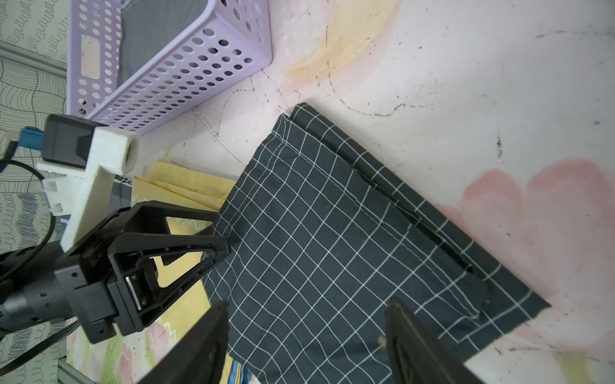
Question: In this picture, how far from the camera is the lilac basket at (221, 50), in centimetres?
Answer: About 19.9 centimeters.

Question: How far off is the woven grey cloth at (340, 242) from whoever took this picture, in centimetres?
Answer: 17.8 centimeters from the camera.

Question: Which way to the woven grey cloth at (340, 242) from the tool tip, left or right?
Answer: The answer is right.

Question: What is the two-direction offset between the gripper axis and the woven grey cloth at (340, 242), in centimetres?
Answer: It's 2.9 centimeters right and 2.9 centimeters down in the gripper's frame.

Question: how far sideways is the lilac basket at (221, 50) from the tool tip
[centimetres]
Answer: Looks like 7.9 centimeters left.

